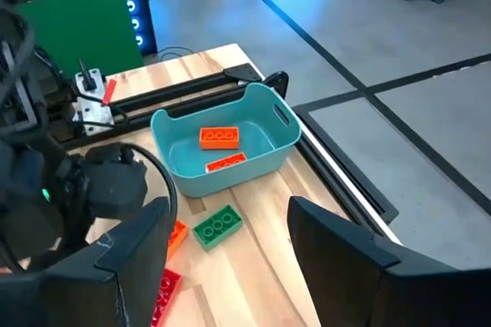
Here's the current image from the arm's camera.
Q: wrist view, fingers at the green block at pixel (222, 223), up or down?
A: down
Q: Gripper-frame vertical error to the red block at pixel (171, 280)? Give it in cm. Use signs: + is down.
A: 20.9
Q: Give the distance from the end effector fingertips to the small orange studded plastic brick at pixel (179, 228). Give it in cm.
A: 31.2
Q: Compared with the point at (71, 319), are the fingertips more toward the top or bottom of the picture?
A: top
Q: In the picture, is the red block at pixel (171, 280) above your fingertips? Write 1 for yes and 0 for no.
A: 0
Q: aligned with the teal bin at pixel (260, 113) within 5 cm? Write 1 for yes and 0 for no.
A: 0
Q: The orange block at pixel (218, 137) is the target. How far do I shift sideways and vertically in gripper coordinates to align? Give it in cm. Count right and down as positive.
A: [0.7, 8.4]
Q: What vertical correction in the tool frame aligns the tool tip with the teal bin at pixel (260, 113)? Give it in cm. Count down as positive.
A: 5.0
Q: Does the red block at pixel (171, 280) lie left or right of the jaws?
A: left
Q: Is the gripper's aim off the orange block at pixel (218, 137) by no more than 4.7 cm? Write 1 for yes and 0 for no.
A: 0
